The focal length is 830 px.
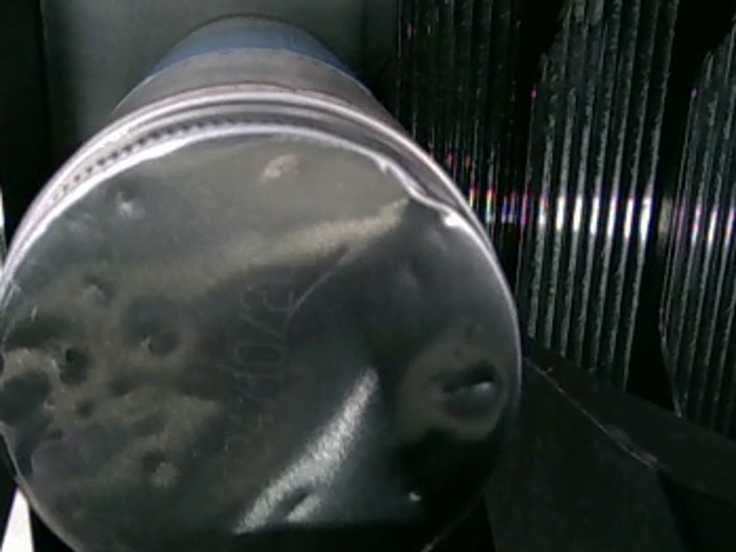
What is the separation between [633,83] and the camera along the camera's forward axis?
0.229m

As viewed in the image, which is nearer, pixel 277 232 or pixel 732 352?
pixel 277 232

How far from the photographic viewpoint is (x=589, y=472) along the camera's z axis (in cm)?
9.6

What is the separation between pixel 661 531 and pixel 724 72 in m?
0.185

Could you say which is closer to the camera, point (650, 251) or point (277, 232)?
point (277, 232)

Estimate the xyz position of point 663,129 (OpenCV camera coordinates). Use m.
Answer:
(0.081, -0.041, 0.235)

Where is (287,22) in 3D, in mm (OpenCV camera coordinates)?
(-21, -67, 213)

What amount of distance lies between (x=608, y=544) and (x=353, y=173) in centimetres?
4.8

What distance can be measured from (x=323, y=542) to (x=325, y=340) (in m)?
0.030

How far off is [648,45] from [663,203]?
0.045 metres

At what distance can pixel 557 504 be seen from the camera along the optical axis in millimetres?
106

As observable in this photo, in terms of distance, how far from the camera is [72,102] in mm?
213

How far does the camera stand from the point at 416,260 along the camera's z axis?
96mm

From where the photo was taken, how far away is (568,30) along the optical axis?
0.221m

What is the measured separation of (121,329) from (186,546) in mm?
32

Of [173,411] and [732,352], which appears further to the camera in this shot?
[732,352]

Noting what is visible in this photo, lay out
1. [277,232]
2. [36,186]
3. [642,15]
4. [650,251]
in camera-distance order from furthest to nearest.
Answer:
[650,251] > [642,15] > [36,186] > [277,232]

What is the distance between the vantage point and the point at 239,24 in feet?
0.635

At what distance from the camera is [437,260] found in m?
0.097

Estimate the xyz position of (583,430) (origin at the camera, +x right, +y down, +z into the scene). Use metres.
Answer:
(0.024, 0.018, 0.098)

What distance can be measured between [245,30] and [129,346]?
0.355 ft

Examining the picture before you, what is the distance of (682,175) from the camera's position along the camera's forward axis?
0.788 ft

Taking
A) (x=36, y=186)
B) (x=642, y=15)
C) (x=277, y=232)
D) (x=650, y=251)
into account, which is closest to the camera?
(x=277, y=232)
